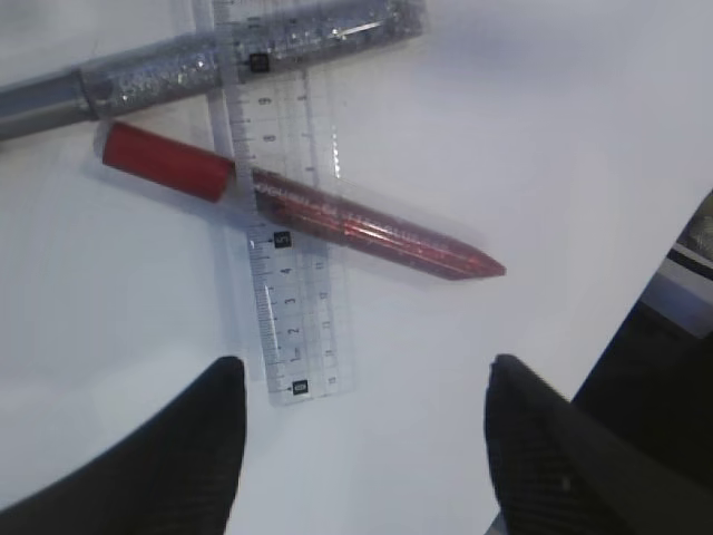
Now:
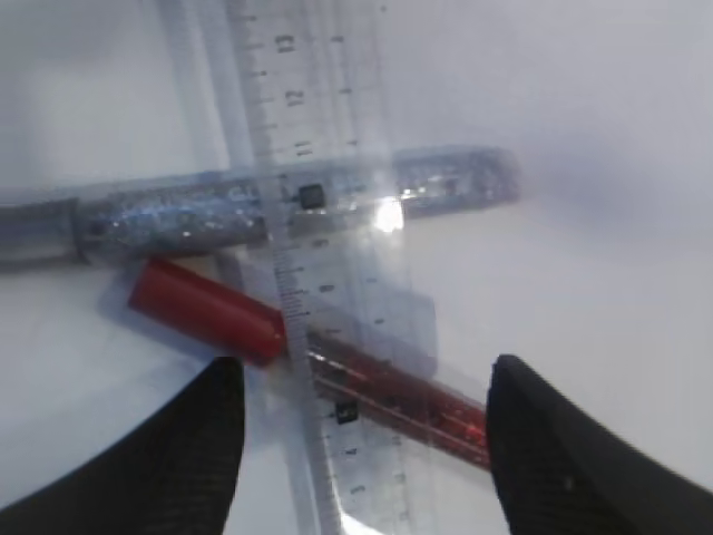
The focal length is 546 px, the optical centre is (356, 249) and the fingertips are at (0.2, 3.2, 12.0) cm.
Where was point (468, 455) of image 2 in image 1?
[386, 252]
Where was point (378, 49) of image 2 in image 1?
out of view
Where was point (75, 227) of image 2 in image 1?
[84, 90]
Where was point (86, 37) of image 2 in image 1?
out of view
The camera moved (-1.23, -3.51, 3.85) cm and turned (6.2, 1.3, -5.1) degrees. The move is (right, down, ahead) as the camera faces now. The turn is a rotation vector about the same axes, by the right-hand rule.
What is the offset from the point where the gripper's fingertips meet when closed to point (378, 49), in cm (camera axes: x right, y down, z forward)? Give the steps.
Match in image 1: out of view, so can't triangulate
Estimated depth ≈ 12.5 cm
Right of the camera = (x - centre x) · depth / focal length = (378 - 356) · 12.5 / 546 = 0.5 cm
Down from the camera = (y - centre y) · depth / focal length = (49 - 249) · 12.5 / 546 = -4.6 cm
Offset = (right, down, depth) - fingertips = (0.5, -4.6, 12.5) - (0.2, 3.2, 12.0) = (0.3, -7.8, 0.5) cm
Between the fingers? no
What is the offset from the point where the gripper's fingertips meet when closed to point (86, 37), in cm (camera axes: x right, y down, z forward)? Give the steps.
Match in image 1: out of view, so can't triangulate
Estimated depth ≈ 11.1 cm
Right of the camera = (x - centre x) · depth / focal length = (86 - 356) · 11.1 / 546 = -5.5 cm
Down from the camera = (y - centre y) · depth / focal length = (37 - 249) · 11.1 / 546 = -4.3 cm
Offset = (right, down, depth) - fingertips = (-5.5, -4.3, 11.1) - (0.2, 3.2, 12.0) = (-5.7, -7.5, -0.9) cm
Between the fingers? no
